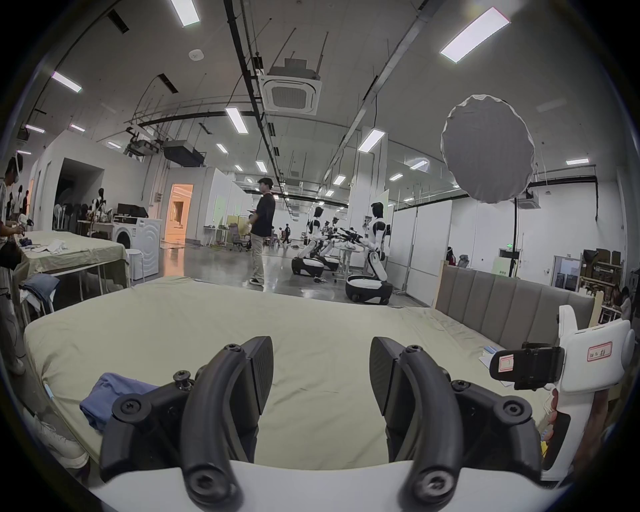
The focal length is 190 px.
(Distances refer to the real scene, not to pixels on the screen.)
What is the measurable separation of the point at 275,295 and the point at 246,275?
2789 mm

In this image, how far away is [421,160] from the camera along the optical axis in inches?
274.78

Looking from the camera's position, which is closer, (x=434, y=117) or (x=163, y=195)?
(x=434, y=117)

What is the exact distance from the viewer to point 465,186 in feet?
3.860

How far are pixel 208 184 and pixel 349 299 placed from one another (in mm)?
6821

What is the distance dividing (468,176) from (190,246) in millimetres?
7544

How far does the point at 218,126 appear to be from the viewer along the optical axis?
6.092 meters

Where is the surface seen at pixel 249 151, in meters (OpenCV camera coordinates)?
(-3.335, -4.971, 7.622)

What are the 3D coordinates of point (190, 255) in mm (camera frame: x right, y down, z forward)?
(-3647, -37, 4535)

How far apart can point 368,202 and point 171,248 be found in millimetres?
6913

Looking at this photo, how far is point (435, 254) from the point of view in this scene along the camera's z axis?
274.3 cm

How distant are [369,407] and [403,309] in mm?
957

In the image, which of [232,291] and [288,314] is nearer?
[288,314]

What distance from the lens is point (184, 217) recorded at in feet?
21.045

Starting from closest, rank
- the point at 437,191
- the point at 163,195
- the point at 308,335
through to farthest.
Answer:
1. the point at 308,335
2. the point at 163,195
3. the point at 437,191

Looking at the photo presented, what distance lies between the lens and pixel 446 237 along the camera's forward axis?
2.498 metres

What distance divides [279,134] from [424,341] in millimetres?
8570

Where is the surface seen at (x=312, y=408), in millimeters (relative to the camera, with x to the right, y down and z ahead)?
(-16, 342, 338)

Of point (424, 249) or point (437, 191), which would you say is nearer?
point (424, 249)

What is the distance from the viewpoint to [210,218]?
6.728 m

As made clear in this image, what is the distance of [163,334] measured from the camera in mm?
452

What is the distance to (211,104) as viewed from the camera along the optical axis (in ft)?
13.706

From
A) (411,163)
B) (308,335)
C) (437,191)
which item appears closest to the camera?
(308,335)
